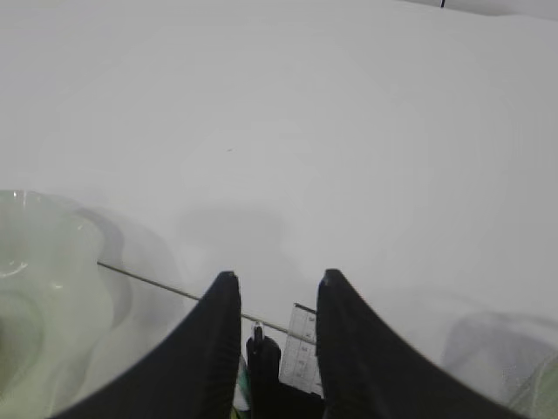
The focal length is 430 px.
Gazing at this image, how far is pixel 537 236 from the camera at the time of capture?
395 millimetres

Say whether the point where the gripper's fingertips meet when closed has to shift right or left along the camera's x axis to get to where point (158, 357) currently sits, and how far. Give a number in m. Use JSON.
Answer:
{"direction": "left", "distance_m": 0.020}

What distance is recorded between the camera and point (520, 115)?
1.652ft

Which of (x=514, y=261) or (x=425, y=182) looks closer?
(x=514, y=261)

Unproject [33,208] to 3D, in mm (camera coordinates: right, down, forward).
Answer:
(-202, 12, 353)

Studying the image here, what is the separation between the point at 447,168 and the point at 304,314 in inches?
12.79

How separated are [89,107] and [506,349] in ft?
1.61

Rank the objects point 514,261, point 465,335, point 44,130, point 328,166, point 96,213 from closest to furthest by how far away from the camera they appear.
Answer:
point 465,335 → point 514,261 → point 96,213 → point 328,166 → point 44,130

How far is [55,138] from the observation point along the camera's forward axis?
0.48 m

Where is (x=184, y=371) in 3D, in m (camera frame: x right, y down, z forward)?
(-0.016, 0.030, 0.071)

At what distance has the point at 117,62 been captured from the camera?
0.57m

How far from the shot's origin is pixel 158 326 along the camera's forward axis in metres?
0.34

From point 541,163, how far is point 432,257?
181 millimetres

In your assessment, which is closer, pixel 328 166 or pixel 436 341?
pixel 436 341

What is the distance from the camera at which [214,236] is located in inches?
15.45

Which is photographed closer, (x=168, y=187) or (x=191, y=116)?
(x=168, y=187)

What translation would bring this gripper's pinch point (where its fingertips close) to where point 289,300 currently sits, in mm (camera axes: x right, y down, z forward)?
(8, 63, 231)

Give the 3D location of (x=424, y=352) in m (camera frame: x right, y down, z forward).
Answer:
(0.109, 0.121, 0.327)

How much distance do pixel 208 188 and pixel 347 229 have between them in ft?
0.47

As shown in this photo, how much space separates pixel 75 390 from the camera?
307 mm

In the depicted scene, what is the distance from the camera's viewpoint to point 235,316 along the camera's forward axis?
0.336ft

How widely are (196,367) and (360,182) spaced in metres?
0.38

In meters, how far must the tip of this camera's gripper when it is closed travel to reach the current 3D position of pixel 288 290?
0.24

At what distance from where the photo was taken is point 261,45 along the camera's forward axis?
1.965 feet

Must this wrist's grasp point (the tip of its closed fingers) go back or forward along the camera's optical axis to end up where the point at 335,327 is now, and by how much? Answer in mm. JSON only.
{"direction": "back", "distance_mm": 28}

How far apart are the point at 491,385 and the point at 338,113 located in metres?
0.32

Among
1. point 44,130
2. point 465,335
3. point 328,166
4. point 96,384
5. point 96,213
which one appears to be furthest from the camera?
point 44,130
